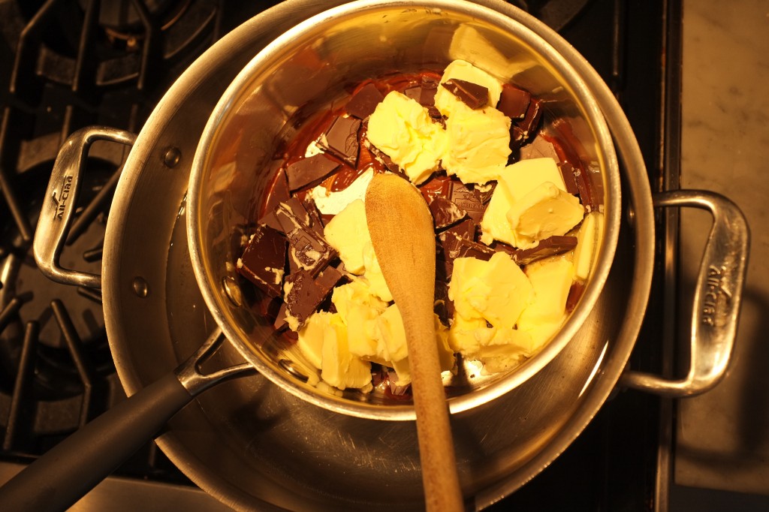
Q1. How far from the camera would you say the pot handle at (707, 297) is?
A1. 0.296 meters.

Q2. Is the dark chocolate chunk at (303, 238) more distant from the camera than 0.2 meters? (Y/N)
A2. Y.

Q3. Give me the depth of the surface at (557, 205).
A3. 0.343 meters.

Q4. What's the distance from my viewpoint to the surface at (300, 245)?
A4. 0.391 meters.

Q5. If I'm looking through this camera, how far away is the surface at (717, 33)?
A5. 0.417 meters.

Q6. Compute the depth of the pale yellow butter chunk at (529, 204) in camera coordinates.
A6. 0.340 meters.

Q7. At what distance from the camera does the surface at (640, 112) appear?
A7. 0.397 meters.

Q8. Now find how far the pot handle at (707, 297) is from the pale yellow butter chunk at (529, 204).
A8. 0.097 meters.

